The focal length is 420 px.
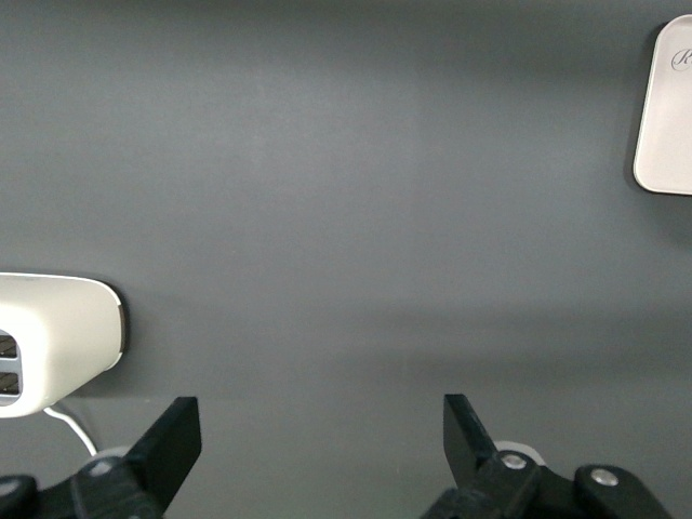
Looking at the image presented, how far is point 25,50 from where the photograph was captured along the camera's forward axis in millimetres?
554

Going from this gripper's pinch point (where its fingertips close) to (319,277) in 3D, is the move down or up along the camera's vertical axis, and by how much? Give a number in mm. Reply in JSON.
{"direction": "up", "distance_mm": 44}

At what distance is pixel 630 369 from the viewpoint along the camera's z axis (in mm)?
607

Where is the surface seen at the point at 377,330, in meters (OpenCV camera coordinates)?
(0.041, 0.095, 0.603)

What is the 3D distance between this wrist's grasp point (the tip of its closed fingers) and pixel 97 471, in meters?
0.081

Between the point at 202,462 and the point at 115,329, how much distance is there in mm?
244

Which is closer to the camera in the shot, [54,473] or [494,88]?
[494,88]

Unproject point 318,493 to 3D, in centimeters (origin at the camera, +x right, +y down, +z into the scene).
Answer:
(-4.8, 35.4, 64.2)

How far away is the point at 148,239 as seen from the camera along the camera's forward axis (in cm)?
59.0

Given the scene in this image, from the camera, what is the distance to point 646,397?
0.613 metres

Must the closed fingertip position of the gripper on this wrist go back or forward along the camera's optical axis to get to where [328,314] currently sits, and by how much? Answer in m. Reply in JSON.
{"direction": "forward", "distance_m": 0.437}

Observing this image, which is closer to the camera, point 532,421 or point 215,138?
point 215,138

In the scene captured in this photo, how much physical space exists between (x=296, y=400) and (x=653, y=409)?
52.9 cm

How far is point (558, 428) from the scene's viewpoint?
24.48 inches

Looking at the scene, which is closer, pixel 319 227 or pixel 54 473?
pixel 319 227

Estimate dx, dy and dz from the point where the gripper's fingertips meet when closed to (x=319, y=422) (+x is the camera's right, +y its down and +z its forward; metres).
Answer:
(-0.034, 0.174, 0.461)

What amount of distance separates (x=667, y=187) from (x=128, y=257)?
757 millimetres

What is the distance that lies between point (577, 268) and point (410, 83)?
34.6cm

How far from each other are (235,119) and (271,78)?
2.89 inches

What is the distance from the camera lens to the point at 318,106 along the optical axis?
0.560 metres

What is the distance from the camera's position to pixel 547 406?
61.7 cm

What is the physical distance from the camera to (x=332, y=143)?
1.858 ft

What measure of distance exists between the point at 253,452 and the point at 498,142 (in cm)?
57.4

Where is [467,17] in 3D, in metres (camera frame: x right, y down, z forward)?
(0.154, -0.321, 0.542)

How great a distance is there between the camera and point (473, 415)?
0.435 ft
